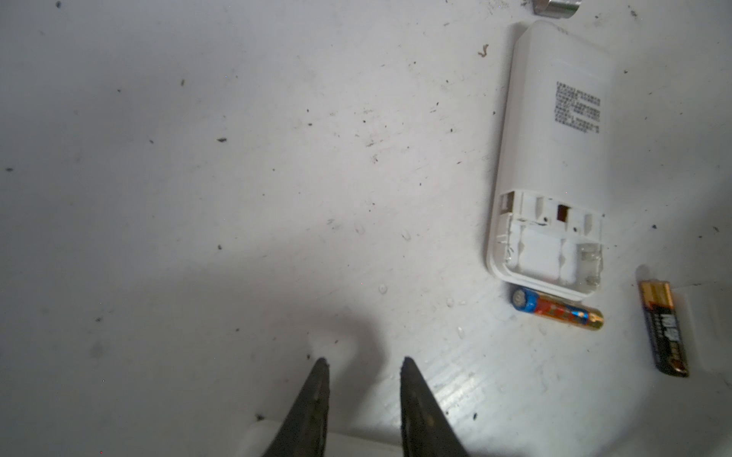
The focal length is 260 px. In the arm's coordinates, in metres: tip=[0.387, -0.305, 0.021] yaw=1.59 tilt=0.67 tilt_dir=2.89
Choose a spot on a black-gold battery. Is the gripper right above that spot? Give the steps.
Black-gold battery: at (669, 354)
Spot straight below the gripper: (357, 363)
Offset right in the image ≈ 0.153 m
Offset up in the image ≈ -0.004 m
Image right, in the arm's axes = (cos(yaw), sin(yaw)) = (cos(1.59), sin(1.59)) = (-0.019, 1.000)
Image up, in the arm's axes = (-sin(yaw), cos(yaw)) = (-1.000, -0.019)
Move = offset right × image right + offset up × image up = 0.153 × (-0.019, 1.000) + (-0.004) × (-1.000, -0.019) = (0.001, 0.153) m
New position = tip + move = (0.387, -0.305) + (0.001, 0.153) = (0.388, -0.152) m
Length of the move = √(0.001² + 0.153²) = 0.153 m
Lined up (within 0.02 m)? 0.153 ≥ 0.02, so no
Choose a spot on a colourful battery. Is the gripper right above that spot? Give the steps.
Colourful battery: at (532, 302)
Spot straight below the gripper: (357, 363)
Offset right in the image ≈ 0.075 m
Offset up in the image ≈ 0.022 m
Image right, in the arm's axes = (cos(yaw), sin(yaw)) = (cos(1.59), sin(1.59)) = (-0.019, 1.000)
Image up, in the arm's axes = (-sin(yaw), cos(yaw)) = (-1.000, -0.019)
Move = offset right × image right + offset up × image up = 0.075 × (-0.019, 1.000) + 0.022 × (-1.000, -0.019) = (-0.023, 0.075) m
New position = tip + move = (0.387, -0.305) + (-0.023, 0.075) = (0.364, -0.230) m
Length of the move = √((-0.023)² + 0.075²) = 0.078 m
Lined up (within 0.02 m)? 0.078 ≥ 0.02, so no
